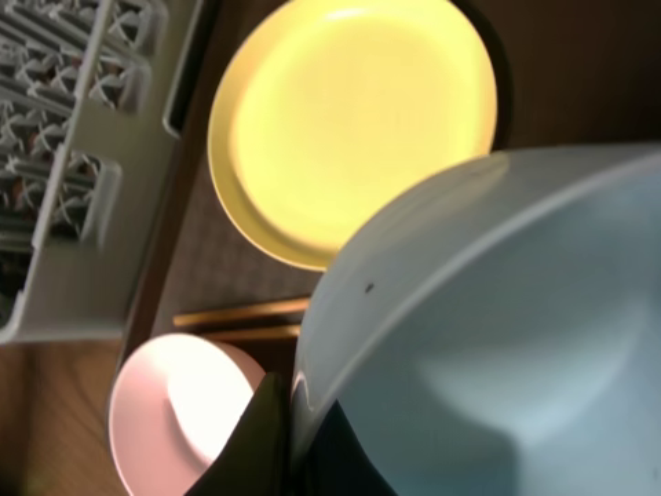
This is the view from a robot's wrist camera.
**Need to know how much deeper point (215, 81) is than point (475, 310).**
18.8 cm

**Point (83, 208) is how far from the camera?**
28.4 cm

**Which one is deeper in the image, point (583, 101) or point (398, 378)?**
point (583, 101)

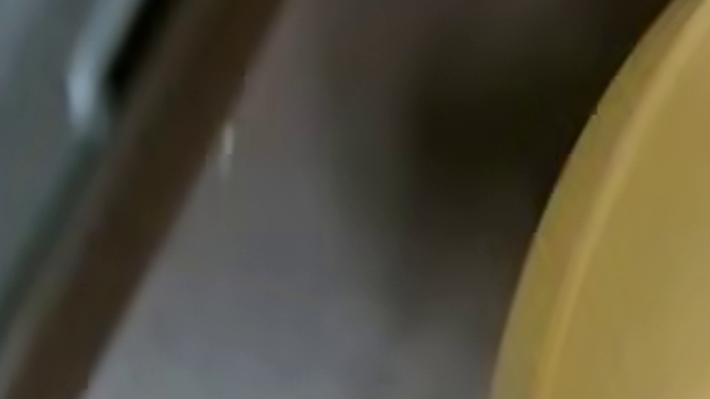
**Point (302, 194) is how far from the camera?**
15.9 cm

